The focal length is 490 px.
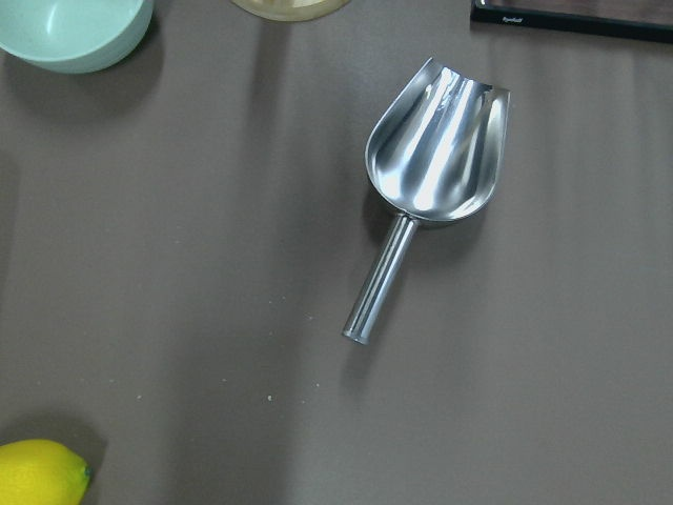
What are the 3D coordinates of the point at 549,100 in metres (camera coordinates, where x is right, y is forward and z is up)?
(0.175, 0.401, 0.124)

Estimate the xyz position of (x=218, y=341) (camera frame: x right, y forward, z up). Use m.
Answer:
(-0.091, 0.370, -0.069)

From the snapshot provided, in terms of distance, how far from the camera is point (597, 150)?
394 millimetres

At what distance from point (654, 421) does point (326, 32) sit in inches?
15.75

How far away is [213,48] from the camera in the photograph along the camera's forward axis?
0.411m

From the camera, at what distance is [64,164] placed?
394 millimetres

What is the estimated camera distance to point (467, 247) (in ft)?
1.249

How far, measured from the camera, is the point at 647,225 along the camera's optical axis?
38.3cm

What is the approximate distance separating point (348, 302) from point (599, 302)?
19.3 cm

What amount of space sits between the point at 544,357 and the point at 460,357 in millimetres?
63

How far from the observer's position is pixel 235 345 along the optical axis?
1.210ft

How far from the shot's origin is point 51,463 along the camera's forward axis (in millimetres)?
318

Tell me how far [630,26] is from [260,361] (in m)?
0.406

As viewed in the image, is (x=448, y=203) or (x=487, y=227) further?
(x=487, y=227)

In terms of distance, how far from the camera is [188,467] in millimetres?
355

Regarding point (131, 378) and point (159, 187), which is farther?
point (159, 187)

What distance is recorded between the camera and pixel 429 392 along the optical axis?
363 mm

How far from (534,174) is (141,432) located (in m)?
0.363

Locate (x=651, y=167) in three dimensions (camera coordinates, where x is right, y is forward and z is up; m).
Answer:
(0.253, 0.391, 0.067)

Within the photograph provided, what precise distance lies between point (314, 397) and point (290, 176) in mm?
173
